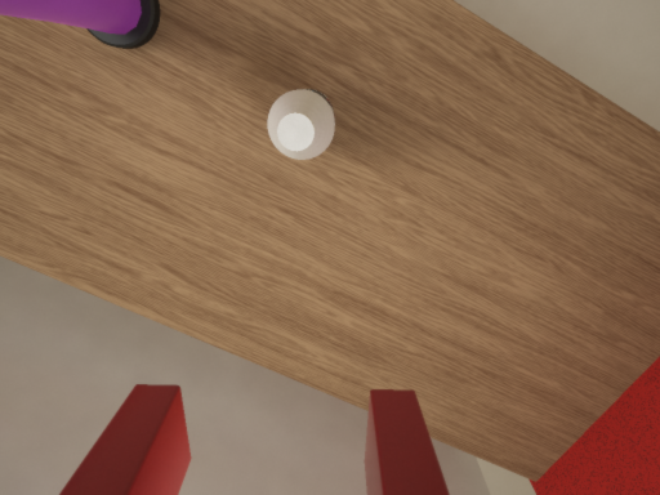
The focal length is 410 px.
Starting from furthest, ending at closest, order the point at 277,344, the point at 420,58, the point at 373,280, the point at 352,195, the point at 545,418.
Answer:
the point at 545,418 > the point at 277,344 > the point at 373,280 > the point at 352,195 > the point at 420,58

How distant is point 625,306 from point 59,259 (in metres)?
0.846

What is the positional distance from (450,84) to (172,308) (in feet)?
1.655

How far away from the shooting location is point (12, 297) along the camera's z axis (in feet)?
2.316

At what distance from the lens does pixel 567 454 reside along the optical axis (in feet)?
2.370

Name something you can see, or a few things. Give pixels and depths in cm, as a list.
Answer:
- bottle [299, 125]: 33.1 cm

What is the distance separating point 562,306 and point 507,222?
0.556 feet

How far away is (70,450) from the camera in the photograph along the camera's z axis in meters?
0.539

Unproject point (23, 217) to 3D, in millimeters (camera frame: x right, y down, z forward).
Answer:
(-429, -42, 574)

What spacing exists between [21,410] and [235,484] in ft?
1.020

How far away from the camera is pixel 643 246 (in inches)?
23.06

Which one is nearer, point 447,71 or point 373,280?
point 447,71

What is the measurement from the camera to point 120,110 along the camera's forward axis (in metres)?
0.521

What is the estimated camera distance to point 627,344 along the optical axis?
646 millimetres

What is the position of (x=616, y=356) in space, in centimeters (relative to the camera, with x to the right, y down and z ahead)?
(45.8, 17.4, 65.4)

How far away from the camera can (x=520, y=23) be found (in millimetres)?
1048

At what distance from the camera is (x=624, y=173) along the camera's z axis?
548 millimetres

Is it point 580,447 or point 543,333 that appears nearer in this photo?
point 543,333
